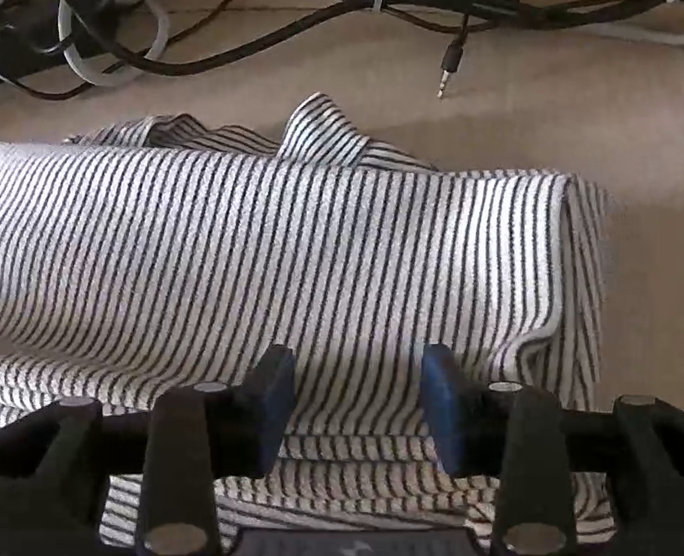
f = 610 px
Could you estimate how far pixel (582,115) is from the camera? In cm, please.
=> Depth: 26.6cm.
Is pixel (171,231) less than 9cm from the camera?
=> no
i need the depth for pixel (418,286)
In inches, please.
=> 5.9in from the camera.
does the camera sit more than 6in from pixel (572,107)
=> yes
